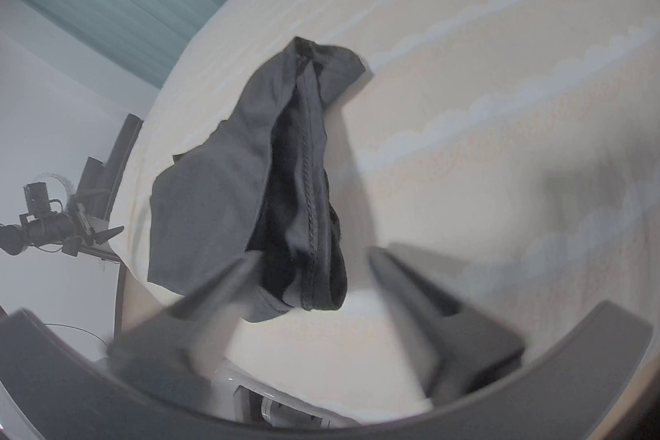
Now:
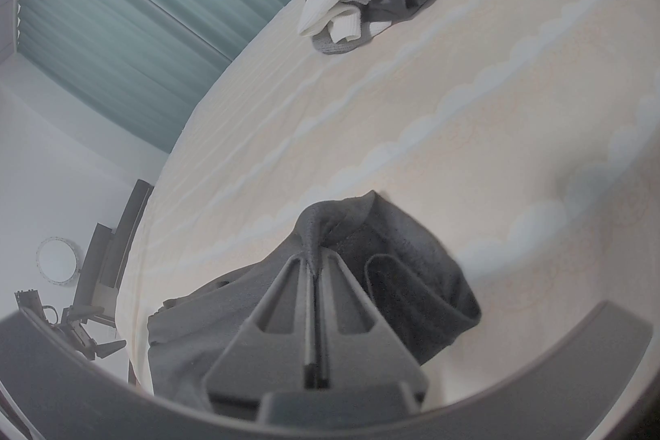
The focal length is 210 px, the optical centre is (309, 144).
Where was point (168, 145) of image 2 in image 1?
[161, 79]
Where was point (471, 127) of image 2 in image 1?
[385, 10]
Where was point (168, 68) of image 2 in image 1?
[166, 2]
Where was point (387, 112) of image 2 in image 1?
[345, 10]
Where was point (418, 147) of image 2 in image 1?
[356, 22]
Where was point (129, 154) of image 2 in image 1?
[122, 89]
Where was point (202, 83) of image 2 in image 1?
[199, 19]
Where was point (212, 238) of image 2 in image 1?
[216, 109]
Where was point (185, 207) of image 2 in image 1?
[188, 106]
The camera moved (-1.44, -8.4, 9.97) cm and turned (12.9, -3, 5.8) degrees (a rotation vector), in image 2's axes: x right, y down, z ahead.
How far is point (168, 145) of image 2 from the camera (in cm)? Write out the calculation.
Match in image 1: (161, 79)
Lens distortion: too large to triangulate
Depth: about 225.5 cm
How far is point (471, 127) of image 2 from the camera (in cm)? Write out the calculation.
Match in image 1: (385, 10)
Lens distortion: too large to triangulate
Depth: about 9.4 cm
